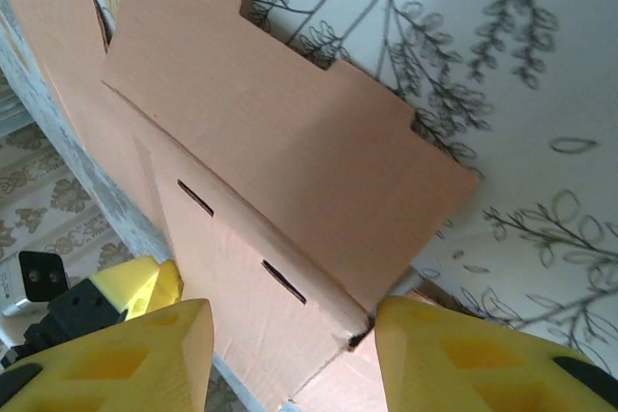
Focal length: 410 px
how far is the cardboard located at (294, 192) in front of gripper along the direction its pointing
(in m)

Around 0.017 m.

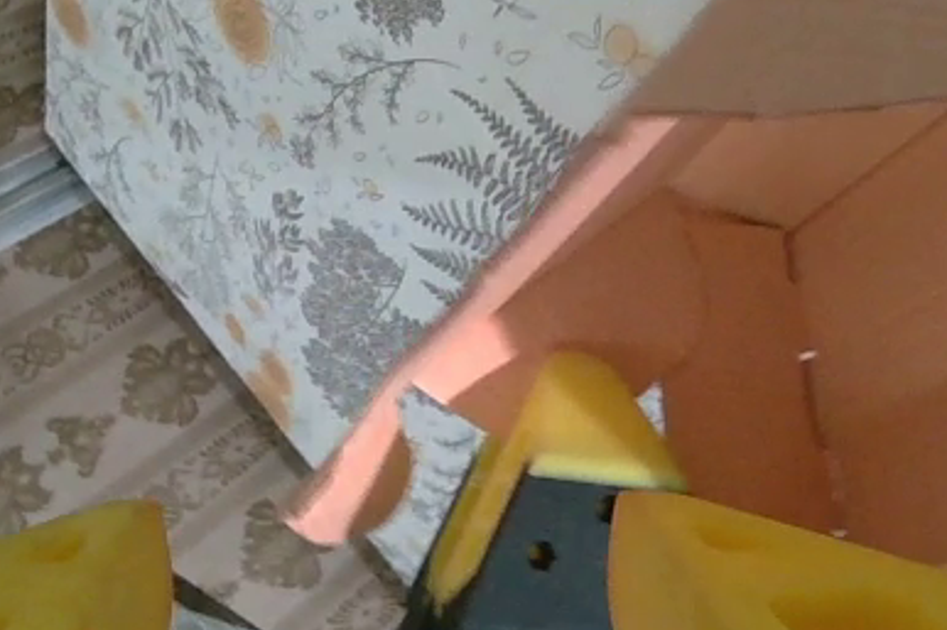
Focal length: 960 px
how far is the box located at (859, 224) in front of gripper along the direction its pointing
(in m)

Around 0.128 m.

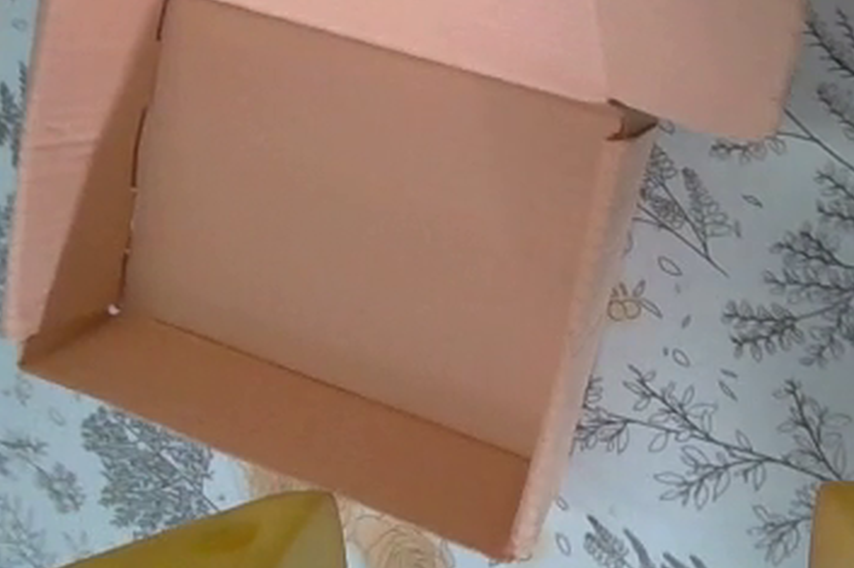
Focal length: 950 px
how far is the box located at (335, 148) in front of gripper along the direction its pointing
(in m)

Around 0.168 m.

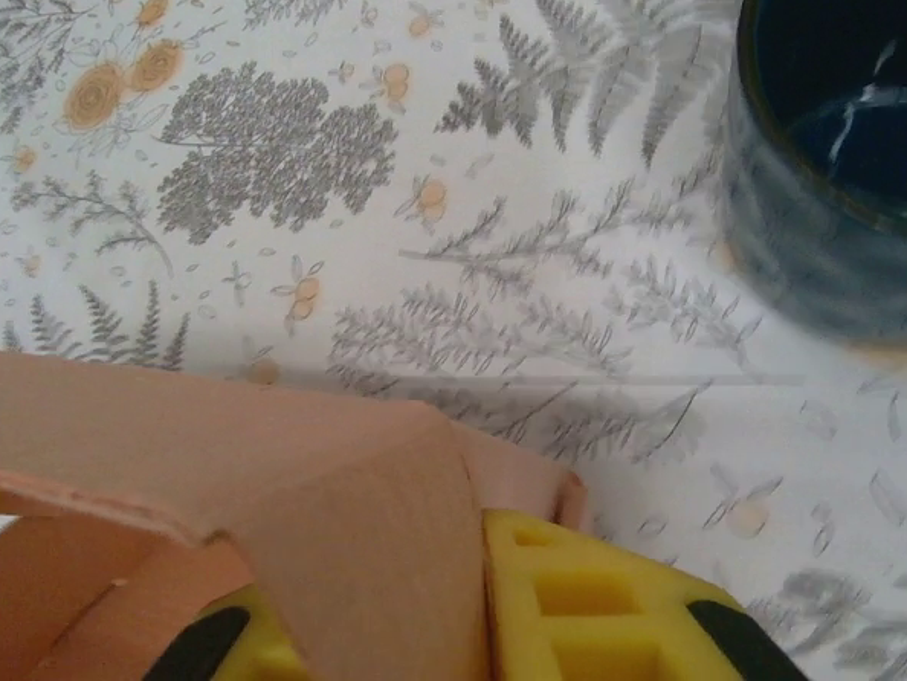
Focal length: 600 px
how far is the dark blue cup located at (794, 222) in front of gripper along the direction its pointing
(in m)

Around 0.043 m.

